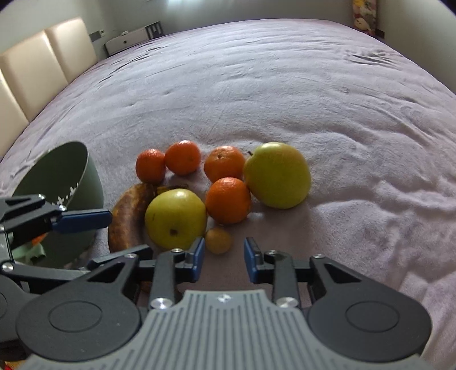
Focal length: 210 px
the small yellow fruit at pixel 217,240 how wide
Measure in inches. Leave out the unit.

1.0

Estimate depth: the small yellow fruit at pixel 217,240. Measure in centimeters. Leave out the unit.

18.6

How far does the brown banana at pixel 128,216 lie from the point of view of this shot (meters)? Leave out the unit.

0.211

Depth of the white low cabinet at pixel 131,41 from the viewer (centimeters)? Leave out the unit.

147.1

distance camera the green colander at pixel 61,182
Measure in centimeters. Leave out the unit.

28.6

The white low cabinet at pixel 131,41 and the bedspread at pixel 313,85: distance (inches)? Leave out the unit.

75.9

